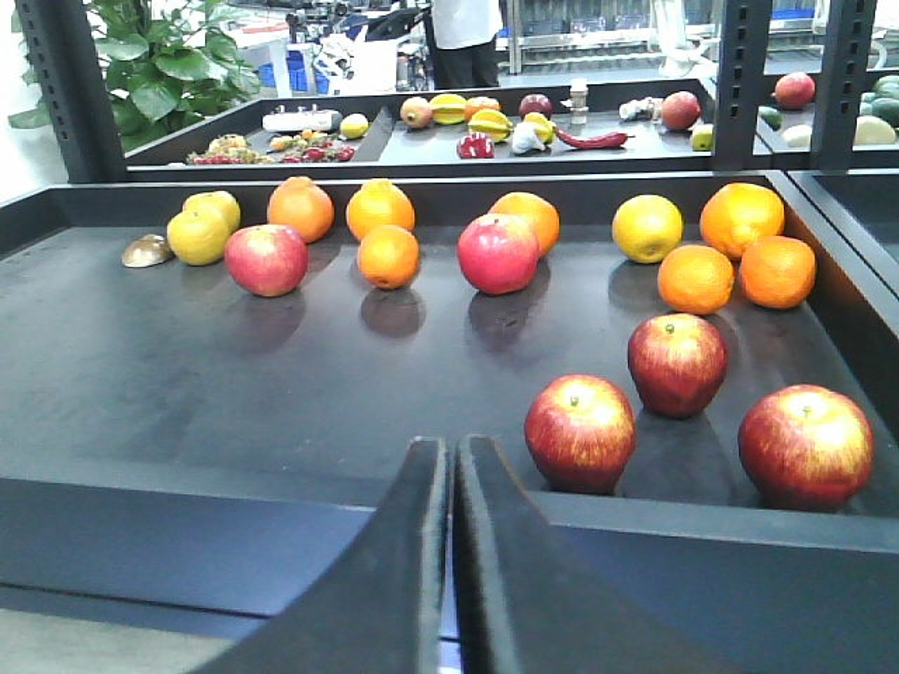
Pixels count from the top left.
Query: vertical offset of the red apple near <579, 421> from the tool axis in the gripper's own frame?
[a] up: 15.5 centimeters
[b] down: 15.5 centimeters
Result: b
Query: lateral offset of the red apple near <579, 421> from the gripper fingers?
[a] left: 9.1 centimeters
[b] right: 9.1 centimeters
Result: b
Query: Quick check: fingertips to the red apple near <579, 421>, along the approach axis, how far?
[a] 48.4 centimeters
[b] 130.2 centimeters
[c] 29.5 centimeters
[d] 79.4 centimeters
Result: c
